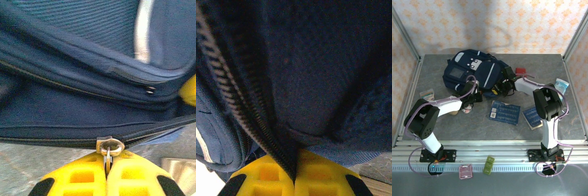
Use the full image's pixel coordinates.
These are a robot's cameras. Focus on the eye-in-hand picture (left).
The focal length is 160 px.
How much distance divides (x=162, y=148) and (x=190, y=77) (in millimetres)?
78

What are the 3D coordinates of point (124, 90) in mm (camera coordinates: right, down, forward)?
(22, -6, 131)

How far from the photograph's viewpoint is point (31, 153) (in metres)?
0.127

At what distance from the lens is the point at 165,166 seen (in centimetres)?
15.6

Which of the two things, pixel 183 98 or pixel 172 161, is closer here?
pixel 183 98

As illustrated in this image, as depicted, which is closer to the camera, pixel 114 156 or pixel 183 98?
pixel 114 156

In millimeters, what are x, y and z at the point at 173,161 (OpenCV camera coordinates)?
(74, 63, 153)

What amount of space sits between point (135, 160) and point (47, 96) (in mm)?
78

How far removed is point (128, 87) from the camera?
13.2 cm

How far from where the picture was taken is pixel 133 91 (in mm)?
132

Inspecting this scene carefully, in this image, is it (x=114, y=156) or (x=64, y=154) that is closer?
(x=114, y=156)

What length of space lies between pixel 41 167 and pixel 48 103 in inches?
2.05

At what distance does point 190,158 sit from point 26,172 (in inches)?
6.54

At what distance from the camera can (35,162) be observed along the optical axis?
127 millimetres

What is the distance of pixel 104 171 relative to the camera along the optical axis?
67mm

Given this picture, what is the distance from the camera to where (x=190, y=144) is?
17.7 cm

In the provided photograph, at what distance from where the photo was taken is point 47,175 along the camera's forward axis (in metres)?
0.067
